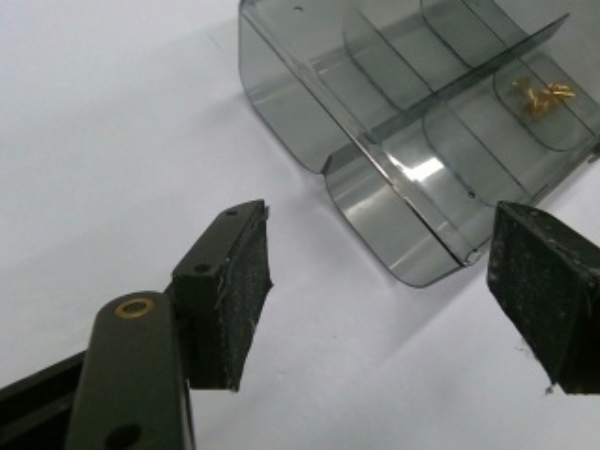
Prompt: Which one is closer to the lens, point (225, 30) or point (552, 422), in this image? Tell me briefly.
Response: Point (552, 422).

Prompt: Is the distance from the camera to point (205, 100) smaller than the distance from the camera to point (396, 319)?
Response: No.

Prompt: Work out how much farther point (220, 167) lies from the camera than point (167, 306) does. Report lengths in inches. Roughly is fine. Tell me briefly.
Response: About 4 inches further away.

